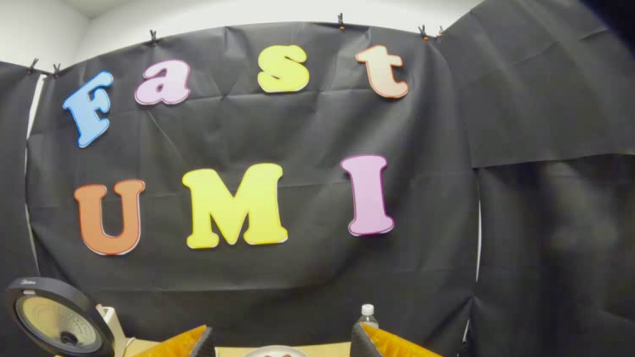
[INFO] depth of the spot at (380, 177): 100 cm
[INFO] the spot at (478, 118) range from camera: 100 cm
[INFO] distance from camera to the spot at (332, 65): 109 cm
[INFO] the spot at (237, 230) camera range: 90 cm
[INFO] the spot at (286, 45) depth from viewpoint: 108 cm
